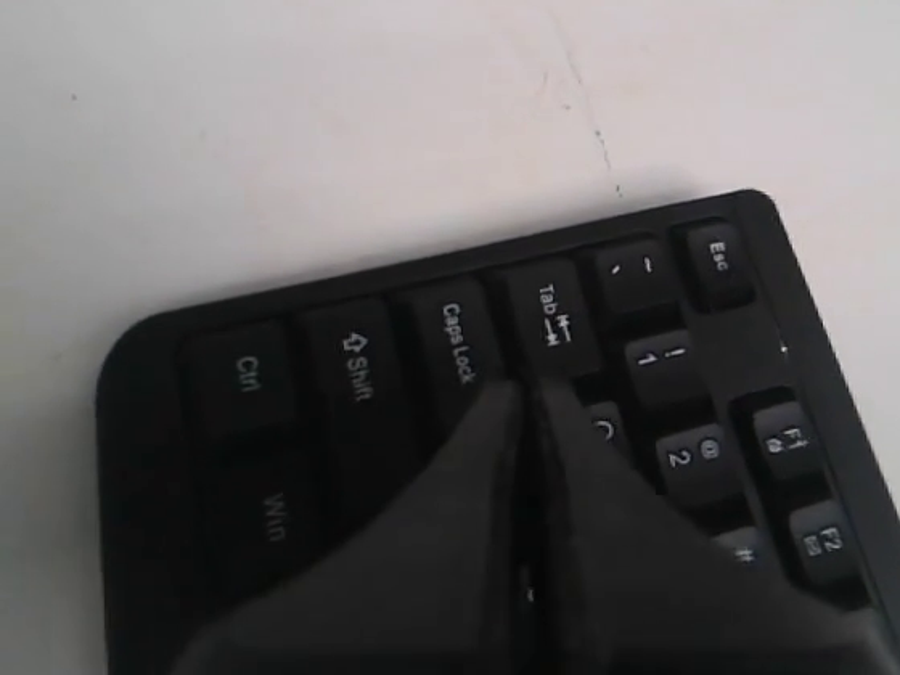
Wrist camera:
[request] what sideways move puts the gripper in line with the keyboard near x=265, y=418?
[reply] 1.7 inches to the left
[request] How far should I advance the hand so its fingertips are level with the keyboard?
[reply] roughly 0.8 inches
